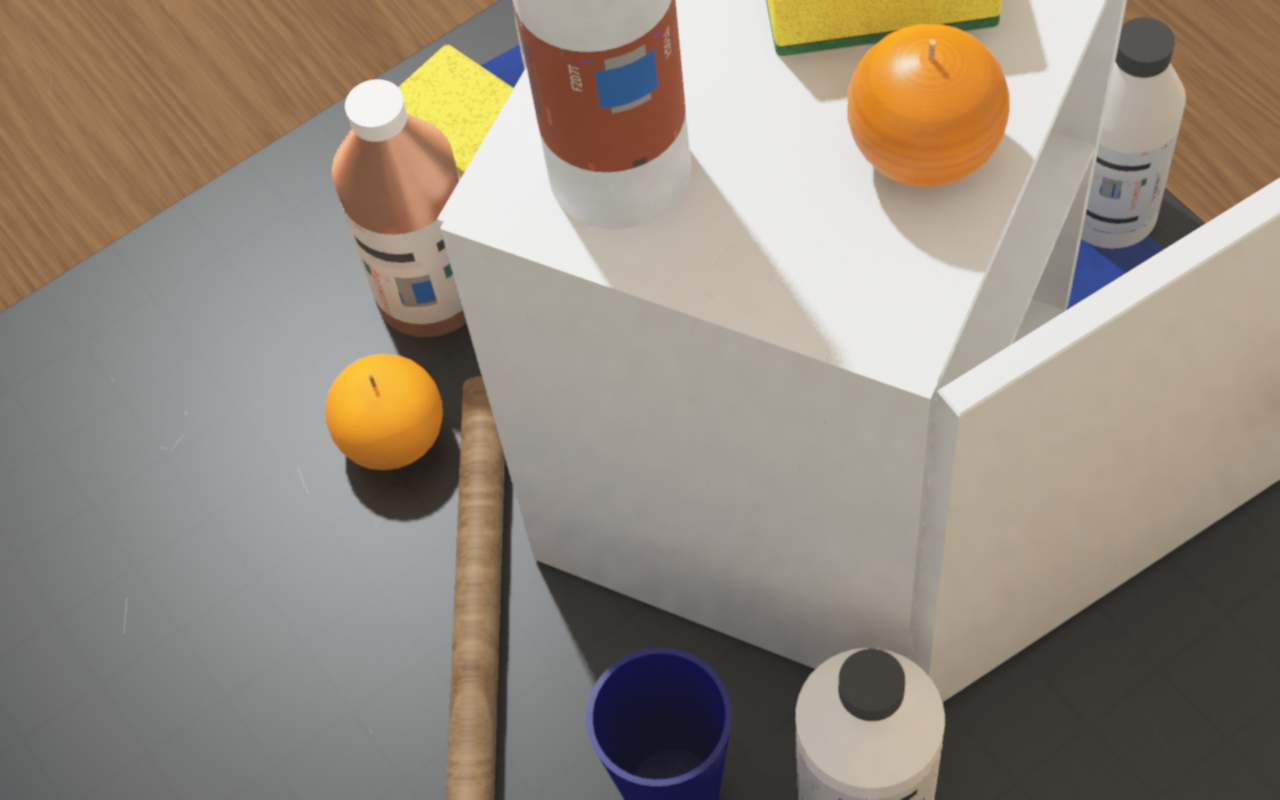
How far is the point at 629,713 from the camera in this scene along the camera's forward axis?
1038mm

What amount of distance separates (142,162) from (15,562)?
99.5cm

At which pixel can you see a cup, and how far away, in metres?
[661, 725], 1.063 metres

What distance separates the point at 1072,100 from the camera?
1.03 m

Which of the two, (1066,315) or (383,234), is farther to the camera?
(383,234)

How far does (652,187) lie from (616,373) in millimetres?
102

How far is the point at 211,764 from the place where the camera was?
3.626ft

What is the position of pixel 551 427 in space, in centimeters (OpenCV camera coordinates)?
(-4.2, 1.3, 98.8)

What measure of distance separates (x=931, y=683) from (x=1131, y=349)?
0.683ft

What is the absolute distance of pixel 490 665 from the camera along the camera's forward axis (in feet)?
3.60

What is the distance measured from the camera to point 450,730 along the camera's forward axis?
108.3cm

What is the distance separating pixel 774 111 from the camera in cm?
88.3

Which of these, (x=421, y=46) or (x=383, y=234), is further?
(x=421, y=46)

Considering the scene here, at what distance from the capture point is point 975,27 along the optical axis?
0.89 m

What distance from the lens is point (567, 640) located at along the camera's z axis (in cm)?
112.4

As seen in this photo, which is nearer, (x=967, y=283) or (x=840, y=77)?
(x=967, y=283)

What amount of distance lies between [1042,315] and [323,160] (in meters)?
0.45

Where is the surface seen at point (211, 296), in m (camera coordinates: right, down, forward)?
(-0.256, -0.062, 1.251)
